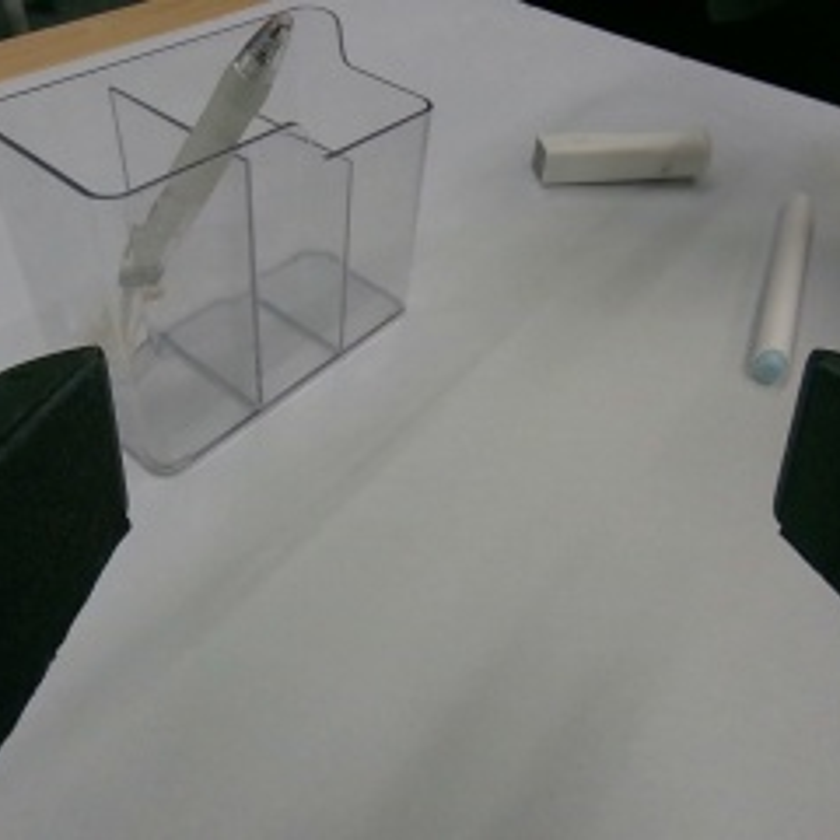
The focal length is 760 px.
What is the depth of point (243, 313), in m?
0.23
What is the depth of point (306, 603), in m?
0.22
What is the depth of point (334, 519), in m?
0.24
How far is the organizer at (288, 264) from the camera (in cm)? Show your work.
Physical size ≈ 13.3 cm
Opposite edges: (33, 302), (421, 173)
Apparent size = √((421 - 33)² + (302 - 173)²) = 409 px
Distance = focal length · physical size / apparent size = 760 · 13.3 / 409 = 24.7 cm
